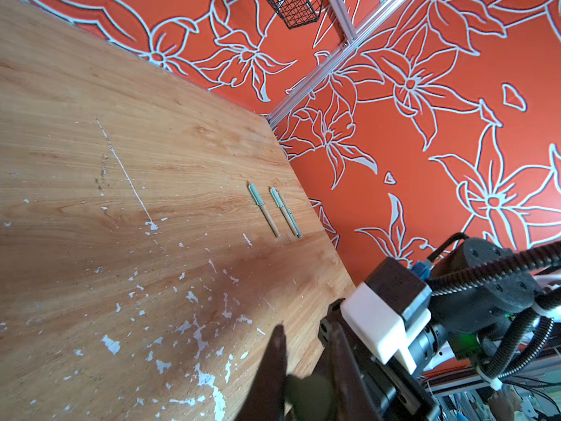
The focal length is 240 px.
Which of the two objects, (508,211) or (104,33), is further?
(508,211)

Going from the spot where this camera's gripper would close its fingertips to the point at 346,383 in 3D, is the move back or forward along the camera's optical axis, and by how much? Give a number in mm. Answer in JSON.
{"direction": "back", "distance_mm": 26}

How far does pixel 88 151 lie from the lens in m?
0.337

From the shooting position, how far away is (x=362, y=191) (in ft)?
2.617

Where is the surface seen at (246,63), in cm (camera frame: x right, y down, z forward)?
(-9.5, -39.7, 68.3)

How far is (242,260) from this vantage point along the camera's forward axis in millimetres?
445

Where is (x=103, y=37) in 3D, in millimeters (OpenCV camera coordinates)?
(-342, -316, 484)

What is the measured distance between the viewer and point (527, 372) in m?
0.574

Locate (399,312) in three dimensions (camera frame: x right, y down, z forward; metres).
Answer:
(0.067, 0.053, 0.127)

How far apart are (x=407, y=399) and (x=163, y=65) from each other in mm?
717

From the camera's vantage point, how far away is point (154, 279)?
0.317m

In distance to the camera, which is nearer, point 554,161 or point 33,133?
point 33,133

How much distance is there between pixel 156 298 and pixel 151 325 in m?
0.029

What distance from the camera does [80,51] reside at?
410 millimetres

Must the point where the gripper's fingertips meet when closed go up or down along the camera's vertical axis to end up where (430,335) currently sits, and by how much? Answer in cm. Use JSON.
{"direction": "down", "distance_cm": 5.8}

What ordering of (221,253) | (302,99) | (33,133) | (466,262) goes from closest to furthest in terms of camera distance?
(466,262) → (33,133) → (221,253) → (302,99)

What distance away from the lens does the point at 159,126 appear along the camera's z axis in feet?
1.504

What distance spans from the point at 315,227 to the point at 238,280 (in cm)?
38.2

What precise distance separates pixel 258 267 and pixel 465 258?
35.1 cm

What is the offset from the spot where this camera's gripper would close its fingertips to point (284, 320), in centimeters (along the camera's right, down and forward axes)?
(0.2, 14.3, 35.2)

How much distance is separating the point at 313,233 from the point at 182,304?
0.454m

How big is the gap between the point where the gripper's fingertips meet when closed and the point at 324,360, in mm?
111

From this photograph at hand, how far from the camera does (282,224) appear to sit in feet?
2.002

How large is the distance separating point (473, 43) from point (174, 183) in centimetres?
84.8

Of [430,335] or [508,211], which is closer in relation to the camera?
[430,335]

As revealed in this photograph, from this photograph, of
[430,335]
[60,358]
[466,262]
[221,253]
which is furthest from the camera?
[221,253]

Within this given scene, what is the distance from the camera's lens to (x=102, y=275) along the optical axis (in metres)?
0.280
